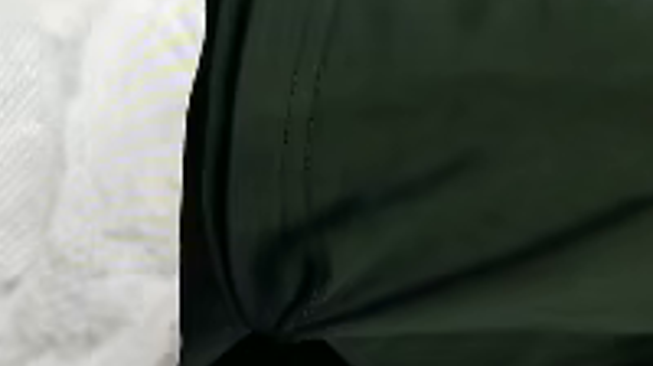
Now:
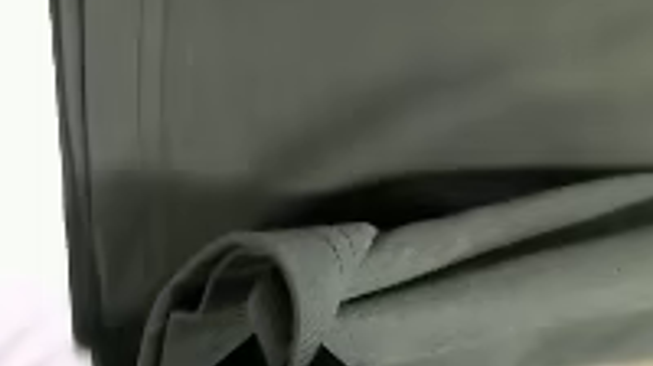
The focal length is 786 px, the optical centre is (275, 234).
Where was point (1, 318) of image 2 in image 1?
out of view
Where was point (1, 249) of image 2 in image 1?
out of view
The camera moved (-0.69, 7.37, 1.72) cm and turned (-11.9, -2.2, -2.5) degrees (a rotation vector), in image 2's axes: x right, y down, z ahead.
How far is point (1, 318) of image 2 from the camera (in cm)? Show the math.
Match in image 1: out of view, so can't triangulate
Estimated depth ≈ 23.6 cm
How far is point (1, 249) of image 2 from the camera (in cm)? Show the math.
Match in image 1: out of view, so can't triangulate
Estimated depth ≈ 22.5 cm
